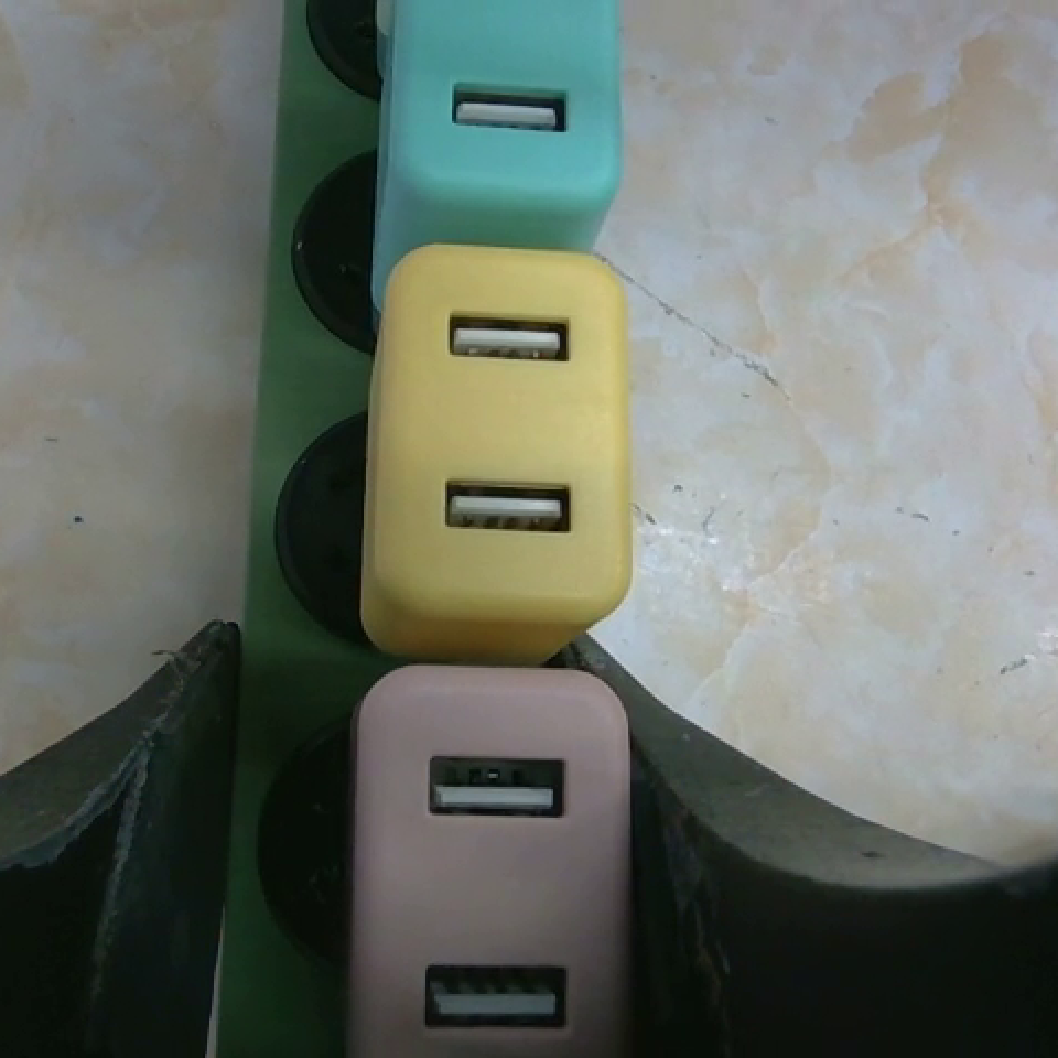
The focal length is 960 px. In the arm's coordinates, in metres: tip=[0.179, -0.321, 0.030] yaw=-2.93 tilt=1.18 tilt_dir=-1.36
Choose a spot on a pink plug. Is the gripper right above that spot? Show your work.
Pink plug: pixel (488, 880)
Going straight down, the gripper lands at: (396, 652)
Error right in the image: about 0.008 m
Error up in the image: about -0.031 m
Image right, in the arm's axes = (cos(yaw), sin(yaw)) = (cos(-2.93), sin(-2.93)) = (-0.978, -0.210)
Image up, in the arm's axes = (-sin(yaw), cos(yaw)) = (0.210, -0.978)
Move = error right * image right + error up * image up = 0.008 * (-0.978, -0.210) + (-0.031) * (0.210, -0.978) = (-0.014, 0.029) m
New position = tip + move = (0.179, -0.321) + (-0.014, 0.029) = (0.165, -0.292) m
Length of the move = sqrt((-0.014)^2 + 0.029^2) = 0.032 m
Lined up (within 0.02 m)? 0.032 >= 0.02, so no
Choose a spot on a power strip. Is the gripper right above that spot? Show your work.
Power strip: pixel (303, 384)
Going straight down, the gripper lands at: (396, 652)
Error right in the image: about -0.014 m
Error up in the image: about 0.038 m
Image right, in the arm's axes = (cos(yaw), sin(yaw)) = (cos(-2.93), sin(-2.93)) = (-0.978, -0.210)
Image up, in the arm's axes = (-sin(yaw), cos(yaw)) = (0.210, -0.978)
Move = error right * image right + error up * image up = -0.014 * (-0.978, -0.210) + 0.038 * (0.210, -0.978) = (0.022, -0.034) m
New position = tip + move = (0.179, -0.321) + (0.022, -0.034) = (0.201, -0.355) m
Length of the move = sqrt(0.022^2 + (-0.034)^2) = 0.040 m
Lined up (within 0.02 m)? 0.040 >= 0.02, so no
